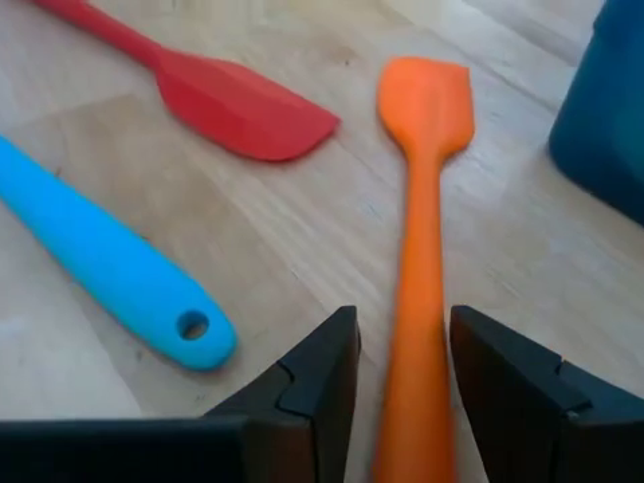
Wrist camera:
- the handle at [415, 389] / pixel [549, 415] distance: 1.7 inches
- pixel [353, 456] depth estimate: 3.9 inches
- distance camera to the handle at [415, 389]: 3.9 inches
- pixel [549, 415] camera depth: 2.3 inches
- pixel [467, 340] camera depth: 3.5 inches
- measured distance pixel [467, 340] to pixel [275, 370]: 1.7 inches
